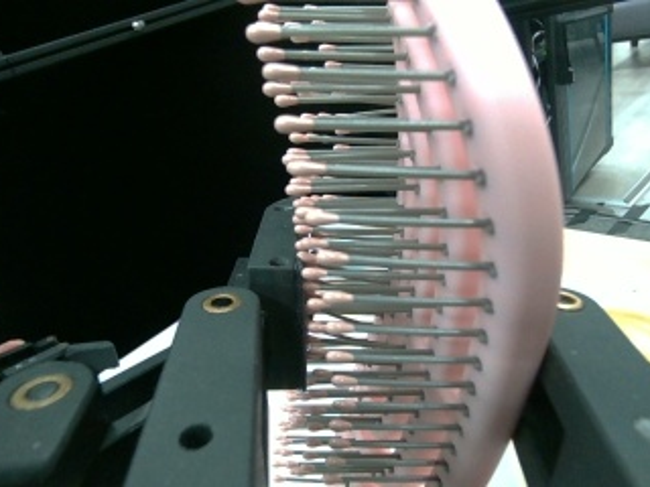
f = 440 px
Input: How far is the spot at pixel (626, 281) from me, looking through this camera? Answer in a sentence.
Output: The distance between the lens and the spot at pixel (626, 281) is 38.1 centimeters.
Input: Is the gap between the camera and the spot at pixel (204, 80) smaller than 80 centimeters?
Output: No.
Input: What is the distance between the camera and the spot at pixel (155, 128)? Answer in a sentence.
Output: The z-distance from the camera to the spot at pixel (155, 128) is 107.9 centimeters.
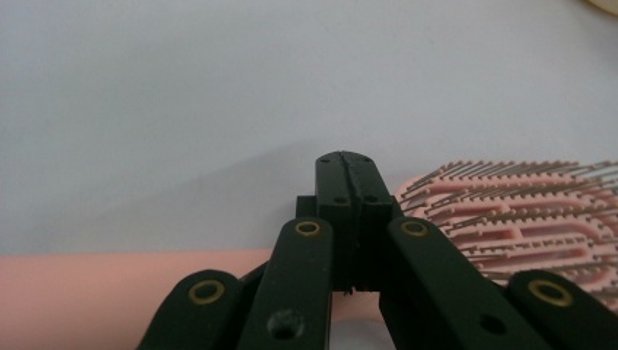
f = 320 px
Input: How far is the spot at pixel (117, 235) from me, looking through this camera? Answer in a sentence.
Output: The distance between the lens and the spot at pixel (117, 235) is 10.3 centimeters.
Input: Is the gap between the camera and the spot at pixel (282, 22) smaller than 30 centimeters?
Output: Yes.
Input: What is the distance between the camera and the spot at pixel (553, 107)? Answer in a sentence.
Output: The z-distance from the camera to the spot at pixel (553, 107) is 16.5 centimeters.
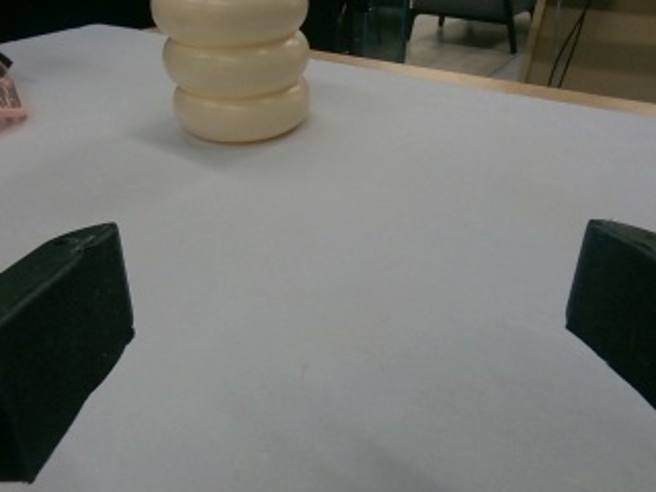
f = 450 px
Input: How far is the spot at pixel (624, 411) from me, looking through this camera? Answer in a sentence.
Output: The distance between the lens and the spot at pixel (624, 411) is 14.8 centimeters.
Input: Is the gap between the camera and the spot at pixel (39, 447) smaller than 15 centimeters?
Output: Yes.
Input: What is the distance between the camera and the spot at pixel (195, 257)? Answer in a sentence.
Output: The z-distance from the camera to the spot at pixel (195, 257) is 21.7 centimeters.
